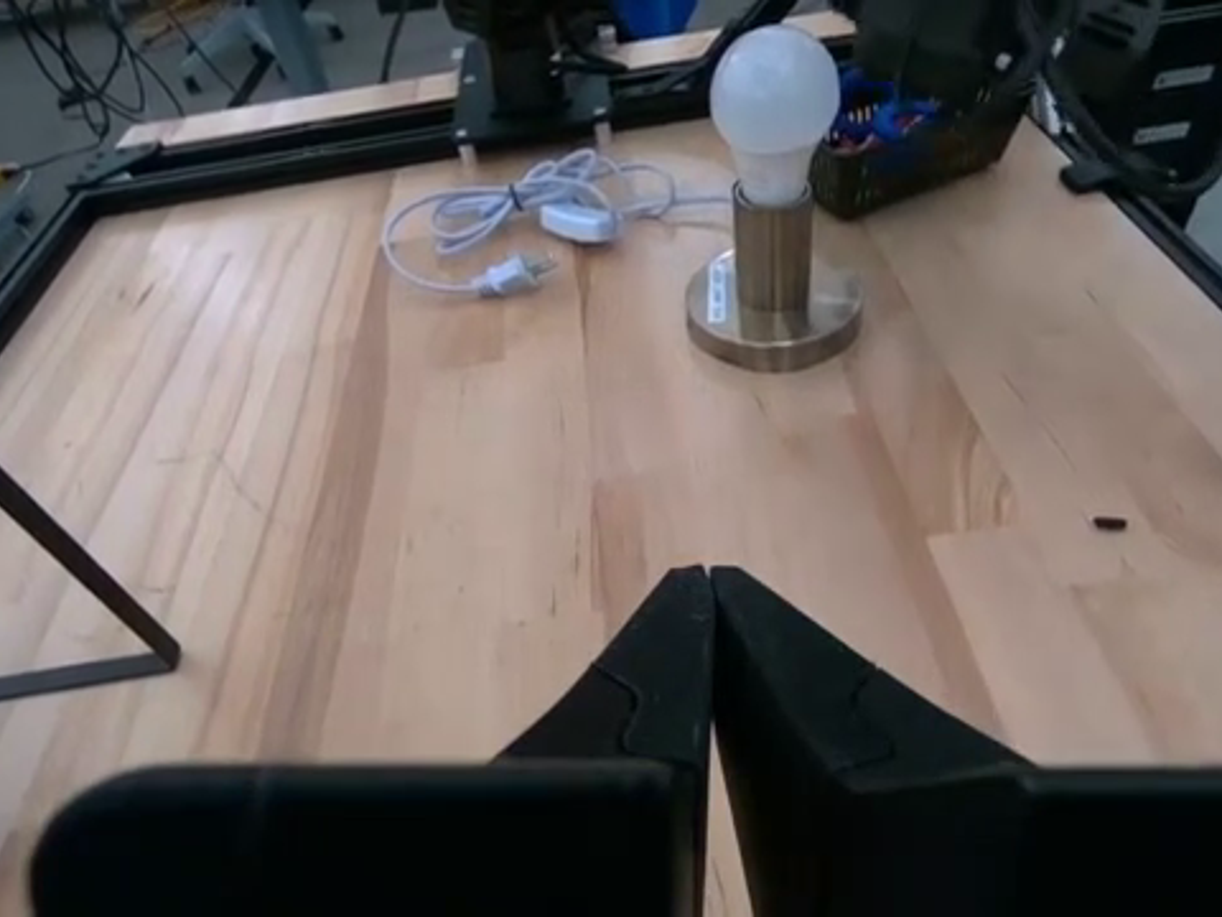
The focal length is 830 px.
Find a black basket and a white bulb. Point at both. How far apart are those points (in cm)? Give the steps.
Black basket: pixel (864, 179), depth ≈ 50.7 cm
White bulb: pixel (772, 98), depth ≈ 36.7 cm
Difference across the image ≈ 8.1 cm
Depth difference = 50.7 - 36.7 = 14.0 cm
Total distance = √(difference across the image² + depth difference²) = √(8.1² + 14.0²) = 16.2 cm
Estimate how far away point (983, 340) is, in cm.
43.3
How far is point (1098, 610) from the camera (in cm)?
31.8
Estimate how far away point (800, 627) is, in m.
0.085
